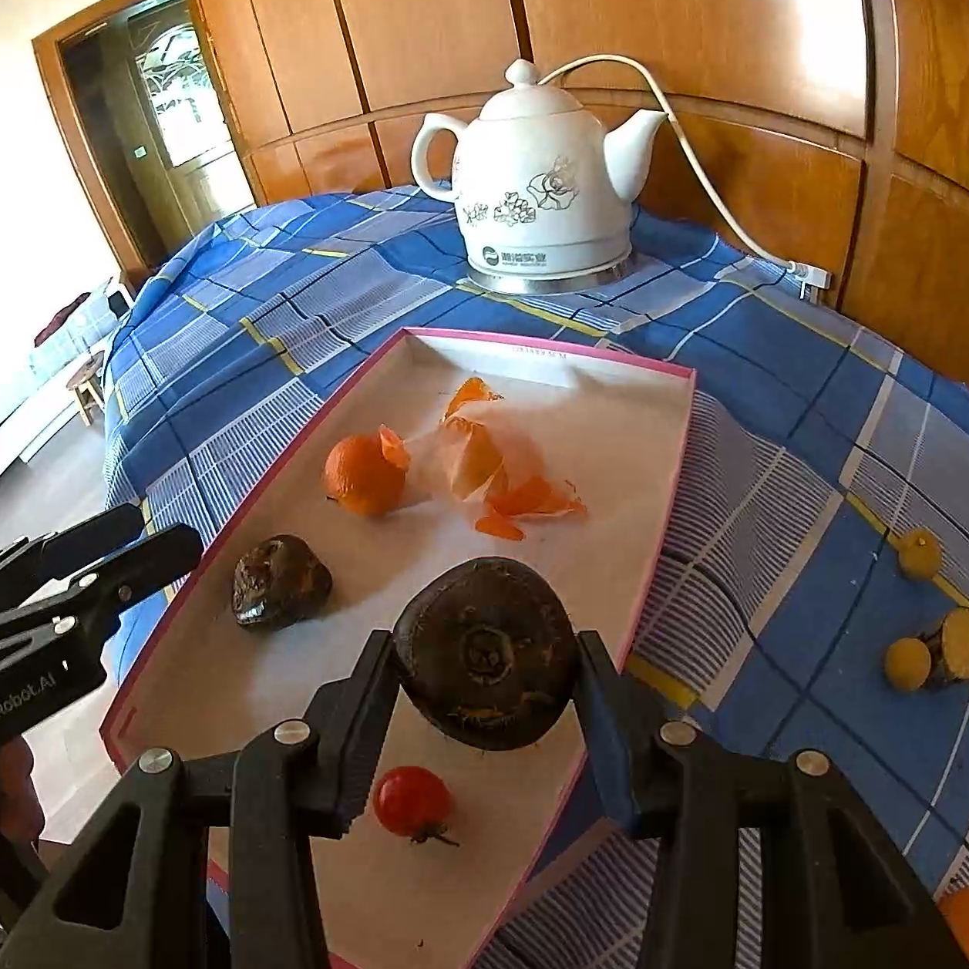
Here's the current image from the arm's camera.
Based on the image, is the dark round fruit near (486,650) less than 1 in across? no
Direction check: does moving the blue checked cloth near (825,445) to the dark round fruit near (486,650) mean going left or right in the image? left
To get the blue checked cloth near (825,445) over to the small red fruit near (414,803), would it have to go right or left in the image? left
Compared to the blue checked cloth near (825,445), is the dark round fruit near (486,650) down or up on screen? down
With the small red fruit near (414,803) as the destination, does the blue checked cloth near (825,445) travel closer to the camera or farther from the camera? closer
